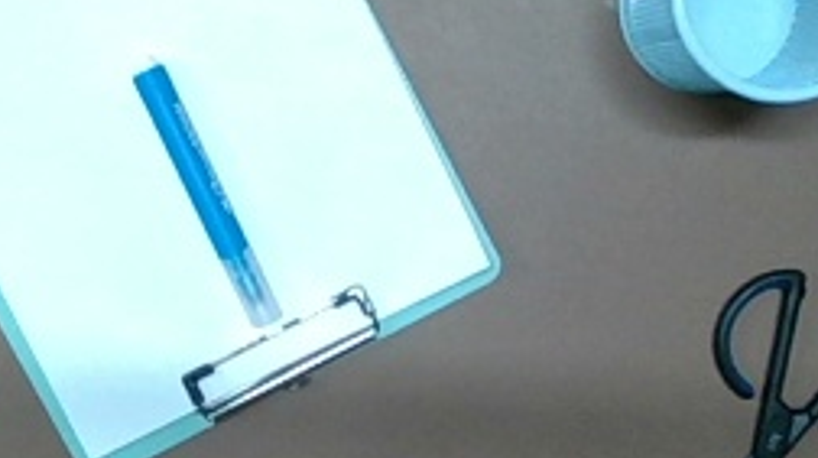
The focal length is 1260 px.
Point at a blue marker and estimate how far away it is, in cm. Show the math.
Position in the image: (196, 173)
Opposite edges: (146, 70), (270, 324)
Apparent size = sqrt((270 - 146)^2 + (324 - 70)^2) = 283 px
True size: about 12.9 cm
Distance from the camera = focal length * true size / apparent size = 1260 * 12.9 / 283 = 57.4 cm
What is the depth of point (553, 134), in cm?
57.8
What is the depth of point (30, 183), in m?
0.583
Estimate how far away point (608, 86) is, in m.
0.576
